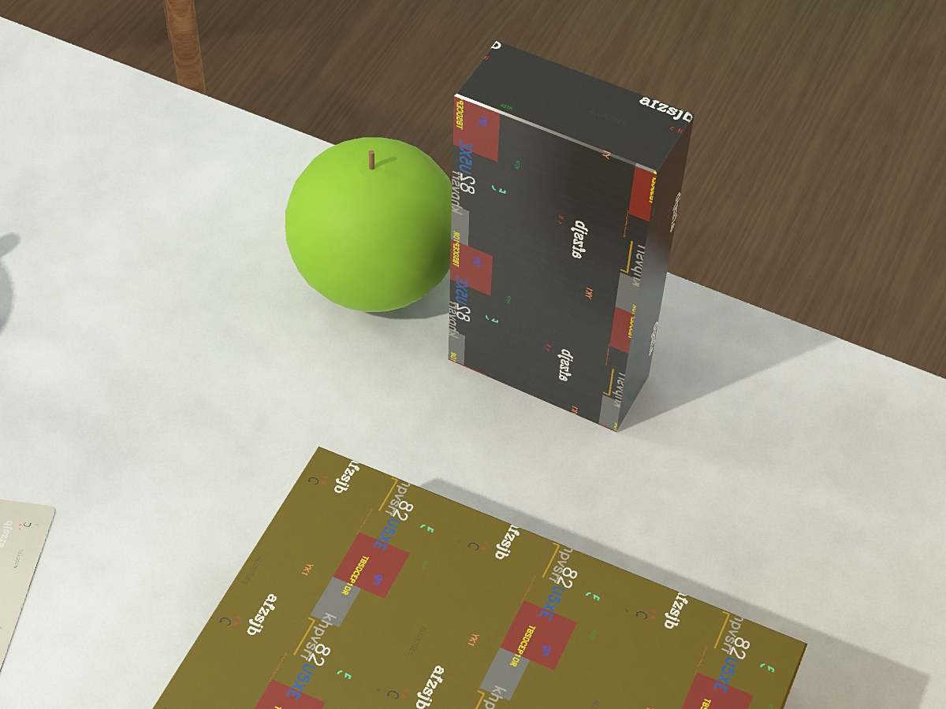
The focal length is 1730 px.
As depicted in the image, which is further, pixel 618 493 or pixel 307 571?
pixel 618 493

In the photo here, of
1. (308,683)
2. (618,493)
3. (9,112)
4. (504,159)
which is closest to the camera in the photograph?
(308,683)

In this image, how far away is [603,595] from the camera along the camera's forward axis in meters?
0.664

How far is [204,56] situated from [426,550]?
1.660 meters

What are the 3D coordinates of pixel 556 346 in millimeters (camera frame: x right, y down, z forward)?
(37, -4, 761)

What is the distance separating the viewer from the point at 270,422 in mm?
786

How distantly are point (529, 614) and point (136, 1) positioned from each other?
1796 millimetres

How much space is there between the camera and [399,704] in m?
0.634

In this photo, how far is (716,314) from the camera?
83.1 centimetres

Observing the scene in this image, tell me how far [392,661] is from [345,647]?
0.019 meters

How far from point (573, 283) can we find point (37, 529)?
0.832 ft

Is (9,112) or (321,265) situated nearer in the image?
(321,265)

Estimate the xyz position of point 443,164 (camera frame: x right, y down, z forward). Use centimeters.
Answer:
(-3.6, -23.4, 212.8)

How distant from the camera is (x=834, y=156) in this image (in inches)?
84.78

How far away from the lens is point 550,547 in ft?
2.221

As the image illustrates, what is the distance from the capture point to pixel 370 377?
0.803 m

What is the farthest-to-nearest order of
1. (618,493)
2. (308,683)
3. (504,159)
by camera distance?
(618,493)
(504,159)
(308,683)

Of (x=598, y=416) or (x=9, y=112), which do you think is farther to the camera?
(x=9, y=112)

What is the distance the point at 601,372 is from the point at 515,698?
17.5 centimetres

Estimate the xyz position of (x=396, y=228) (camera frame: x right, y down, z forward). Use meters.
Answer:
(-0.034, -0.056, 0.772)

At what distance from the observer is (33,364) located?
80.3cm

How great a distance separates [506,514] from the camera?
0.759 metres

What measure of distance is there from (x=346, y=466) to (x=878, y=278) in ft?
4.729
